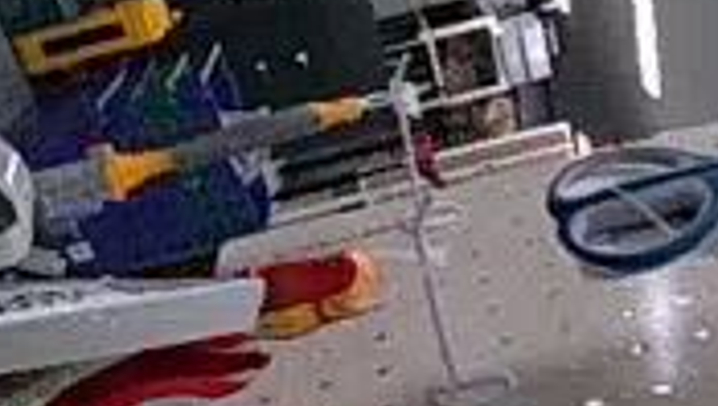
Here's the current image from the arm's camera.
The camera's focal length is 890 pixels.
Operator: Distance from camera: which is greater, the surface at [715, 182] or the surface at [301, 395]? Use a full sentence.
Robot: Seen from the camera, of the surface at [715, 182] and the surface at [301, 395] the further one is the surface at [301, 395].
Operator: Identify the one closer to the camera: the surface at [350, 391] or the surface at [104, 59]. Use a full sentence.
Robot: For the surface at [350, 391] versus the surface at [104, 59], closer to the camera is the surface at [350, 391].
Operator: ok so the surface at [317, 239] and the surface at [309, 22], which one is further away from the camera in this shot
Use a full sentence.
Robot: Of the surface at [317, 239] and the surface at [309, 22], the more distant from the viewpoint is the surface at [309, 22].
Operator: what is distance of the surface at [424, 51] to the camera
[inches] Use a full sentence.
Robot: In this image, the depth of the surface at [424, 51] is roughly 209.1 inches.
